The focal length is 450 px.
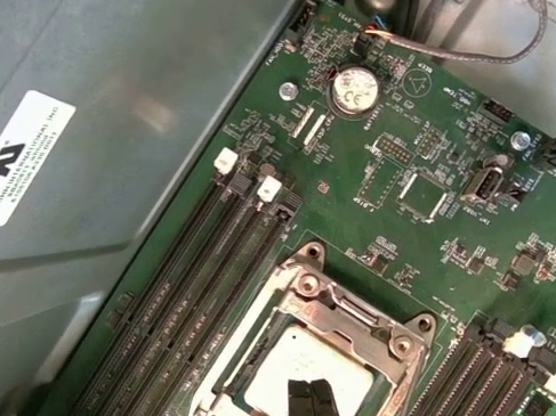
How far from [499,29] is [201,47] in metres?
0.149

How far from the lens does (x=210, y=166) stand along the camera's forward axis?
19.3 cm

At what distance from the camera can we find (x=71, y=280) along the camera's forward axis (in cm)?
15.2

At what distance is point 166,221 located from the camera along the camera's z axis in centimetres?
19.4

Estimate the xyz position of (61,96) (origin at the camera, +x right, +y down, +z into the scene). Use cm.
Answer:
(-4.2, -2.2, 8.8)

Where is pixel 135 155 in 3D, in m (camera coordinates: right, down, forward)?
(-0.044, -0.016, 0.139)

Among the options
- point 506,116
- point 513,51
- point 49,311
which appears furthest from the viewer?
point 513,51

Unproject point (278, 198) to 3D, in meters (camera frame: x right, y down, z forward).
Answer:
(0.000, -0.004, 0.186)

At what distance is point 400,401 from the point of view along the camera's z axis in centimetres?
18.8

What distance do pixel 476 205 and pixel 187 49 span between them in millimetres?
133

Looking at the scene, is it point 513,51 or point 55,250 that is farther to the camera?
point 513,51

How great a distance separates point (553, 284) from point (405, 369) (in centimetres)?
7.3

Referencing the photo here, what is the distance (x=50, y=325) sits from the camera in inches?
6.74

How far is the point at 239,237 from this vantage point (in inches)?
7.48

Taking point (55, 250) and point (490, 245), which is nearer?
point (55, 250)

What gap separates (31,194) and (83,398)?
0.427ft

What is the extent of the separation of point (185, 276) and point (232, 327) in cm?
3.0

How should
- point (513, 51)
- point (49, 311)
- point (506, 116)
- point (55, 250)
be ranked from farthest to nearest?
point (513, 51) > point (506, 116) > point (49, 311) > point (55, 250)

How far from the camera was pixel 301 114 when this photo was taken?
0.195 m

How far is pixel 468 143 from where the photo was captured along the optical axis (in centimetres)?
19.2

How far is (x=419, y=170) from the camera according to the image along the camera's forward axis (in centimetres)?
19.1

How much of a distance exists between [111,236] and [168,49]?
75 mm

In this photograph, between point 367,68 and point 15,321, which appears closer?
point 15,321
